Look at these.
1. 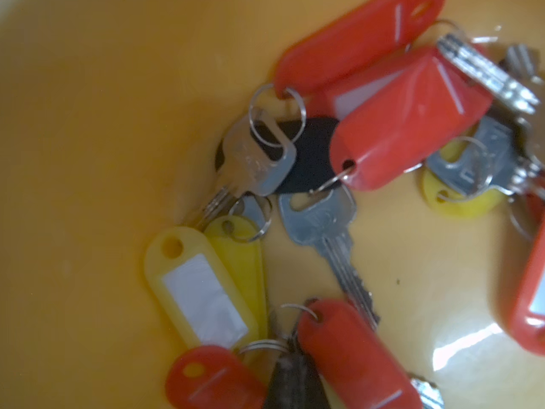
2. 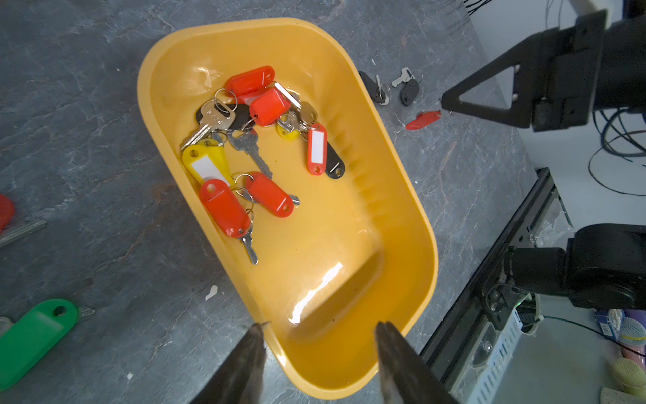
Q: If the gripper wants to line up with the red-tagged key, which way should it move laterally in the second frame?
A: Left
